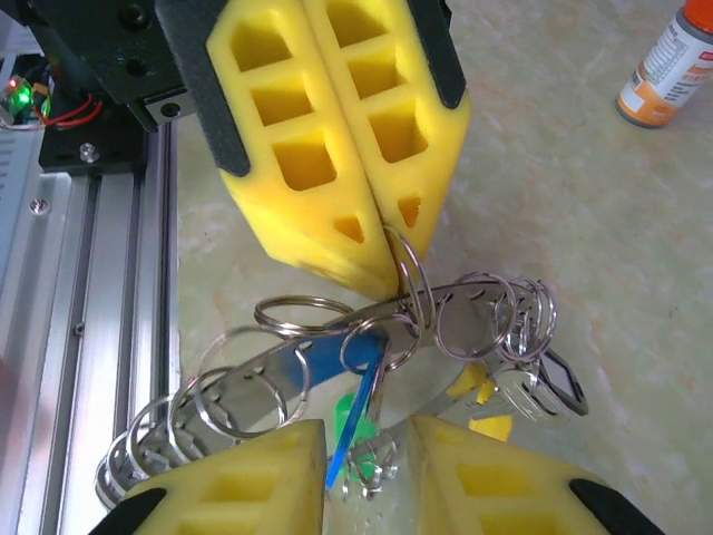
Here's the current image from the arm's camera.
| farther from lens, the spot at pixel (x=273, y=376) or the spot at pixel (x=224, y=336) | spot at pixel (x=224, y=336) |
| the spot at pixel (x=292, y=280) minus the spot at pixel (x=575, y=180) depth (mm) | -75 |
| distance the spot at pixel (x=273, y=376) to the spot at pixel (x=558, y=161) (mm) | 346 |
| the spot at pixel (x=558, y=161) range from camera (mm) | 370 |
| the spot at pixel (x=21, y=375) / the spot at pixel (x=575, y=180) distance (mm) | 411 |
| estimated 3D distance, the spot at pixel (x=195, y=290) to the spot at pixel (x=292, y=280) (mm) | 61 |
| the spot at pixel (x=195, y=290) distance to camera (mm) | 275 |
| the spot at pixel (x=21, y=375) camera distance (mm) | 240 |
